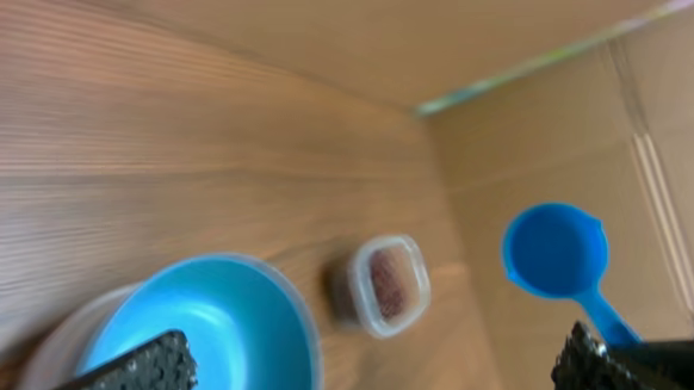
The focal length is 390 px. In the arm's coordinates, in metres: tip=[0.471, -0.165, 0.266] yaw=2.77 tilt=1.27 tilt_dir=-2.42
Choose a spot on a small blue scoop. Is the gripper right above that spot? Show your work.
Small blue scoop: at (539, 243)
Where the gripper would land: left of the picture
Error right in the picture ≈ 0.267 m
Error up in the picture ≈ 0.149 m
Picture right, in the arm's axes = (cos(yaw), sin(yaw)) = (cos(2.77), sin(2.77)) = (-0.932, 0.363)
Picture up, in the arm's axes = (-sin(yaw), cos(yaw)) = (-0.363, -0.932)
Move = error right × picture right + error up × picture up = 0.267 × (-0.932, 0.363) + 0.149 × (-0.363, -0.932) = (-0.303, -0.042) m
New position = tip + move = (0.471, -0.165) + (-0.303, -0.042) = (0.168, -0.207) m
Distance to move = √((-0.303)² + (-0.042)²) = 0.306 m
Lined up (within 0.02 m)? 0.306 ≥ 0.02, so no
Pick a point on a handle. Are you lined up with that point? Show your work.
Handle: at (615, 332)
Where the gripper would land: left of the picture
Error right in the picture ≈ 0.317 m
Error up in the picture ≈ 0.072 m
Picture right, in the arm's axes = (cos(yaw), sin(yaw)) = (cos(2.77), sin(2.77)) = (-0.932, 0.363)
Picture up, in the arm's axes = (-sin(yaw), cos(yaw)) = (-0.363, -0.932)
Move = error right × picture right + error up × picture up = 0.317 × (-0.932, 0.363) + 0.072 × (-0.363, -0.932) = (-0.322, 0.048) m
New position = tip + move = (0.471, -0.165) + (-0.322, 0.048) = (0.149, -0.117) m
Distance to move = √((-0.322)² + 0.048²) = 0.326 m
Lined up (within 0.02 m)? 0.326 ≥ 0.02, so no
